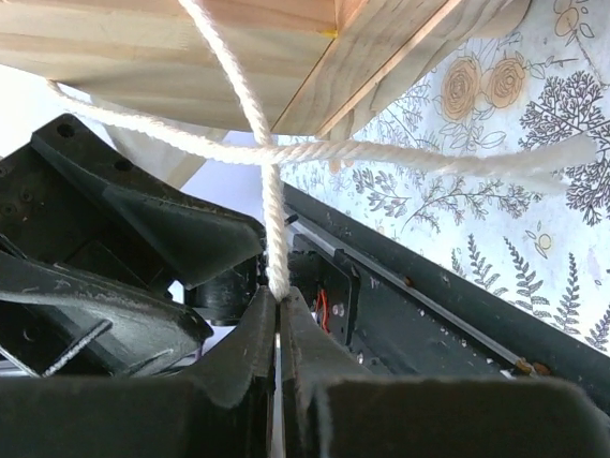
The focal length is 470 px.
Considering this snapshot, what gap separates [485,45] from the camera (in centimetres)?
27.3

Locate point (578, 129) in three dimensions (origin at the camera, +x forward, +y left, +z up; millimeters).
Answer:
(213, -122, 45)

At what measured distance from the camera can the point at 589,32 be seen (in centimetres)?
20.9

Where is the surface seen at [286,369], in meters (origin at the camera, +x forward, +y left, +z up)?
(0.083, 0.003, -0.025)

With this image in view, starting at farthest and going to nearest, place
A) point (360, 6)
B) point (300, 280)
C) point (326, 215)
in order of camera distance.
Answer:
point (326, 215) > point (300, 280) > point (360, 6)

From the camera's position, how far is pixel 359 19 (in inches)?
5.77

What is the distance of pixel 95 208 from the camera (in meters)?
0.208

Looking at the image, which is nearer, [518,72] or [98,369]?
[98,369]

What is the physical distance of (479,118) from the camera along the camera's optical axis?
276 mm

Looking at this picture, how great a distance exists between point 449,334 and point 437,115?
0.145m

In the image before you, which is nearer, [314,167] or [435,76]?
[435,76]

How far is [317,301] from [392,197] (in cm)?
17.5

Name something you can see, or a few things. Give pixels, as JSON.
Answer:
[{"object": "white cord", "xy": [273, 224]}]

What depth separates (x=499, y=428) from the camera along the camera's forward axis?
1.24 inches

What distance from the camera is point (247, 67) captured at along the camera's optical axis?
171 mm

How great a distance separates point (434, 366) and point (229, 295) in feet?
0.693

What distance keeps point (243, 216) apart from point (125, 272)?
0.073 metres

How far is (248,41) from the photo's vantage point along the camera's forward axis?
0.155m
